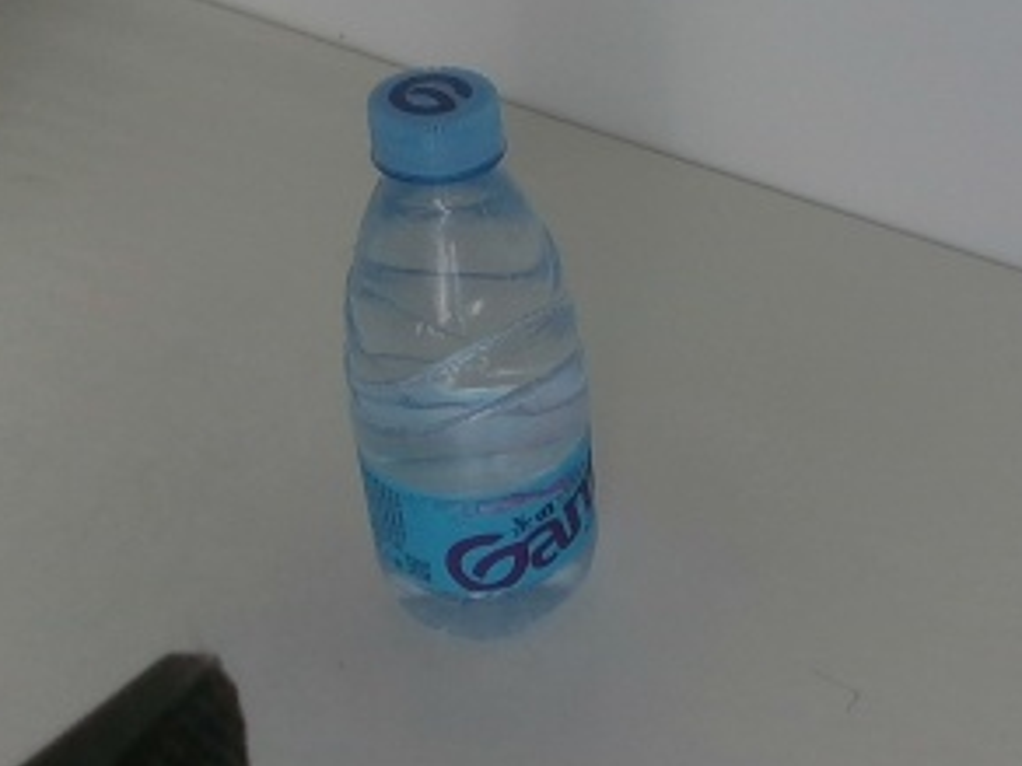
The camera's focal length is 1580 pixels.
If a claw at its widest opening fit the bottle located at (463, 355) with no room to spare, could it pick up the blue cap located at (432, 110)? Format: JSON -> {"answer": "yes"}
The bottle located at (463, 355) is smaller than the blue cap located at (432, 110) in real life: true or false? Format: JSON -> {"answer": "false"}
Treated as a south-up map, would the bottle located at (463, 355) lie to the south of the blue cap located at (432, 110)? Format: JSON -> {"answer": "no"}
